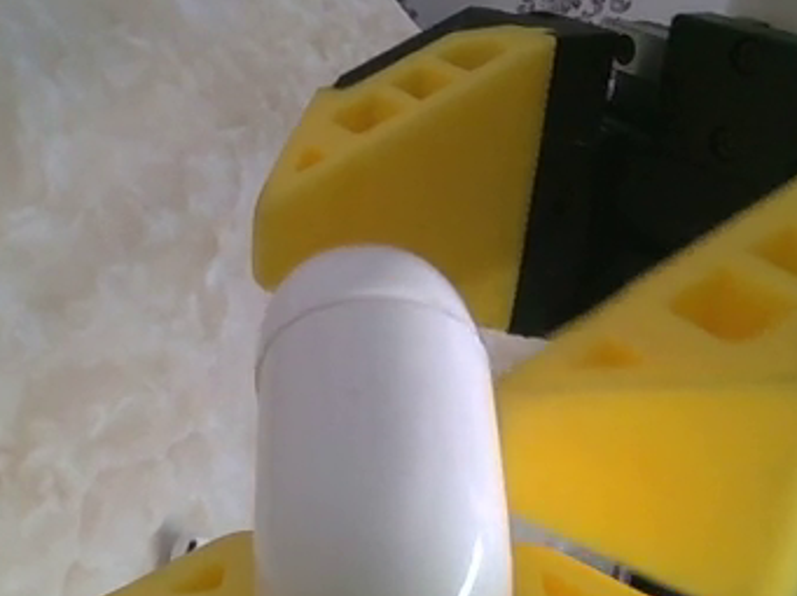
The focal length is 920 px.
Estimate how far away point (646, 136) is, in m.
0.174
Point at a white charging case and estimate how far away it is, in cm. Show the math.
Pixel: (377, 470)
Opposite edges: (255, 504), (501, 471)
Size in the image = sqrt((501 - 255)^2 + (504 - 471)^2) = 248 px
True size ≈ 1.9 cm
Depth = focal length * true size / size in the image = 920 * 1.9 / 248 = 7.0 cm
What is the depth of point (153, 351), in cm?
35.4
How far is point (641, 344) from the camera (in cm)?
9.6
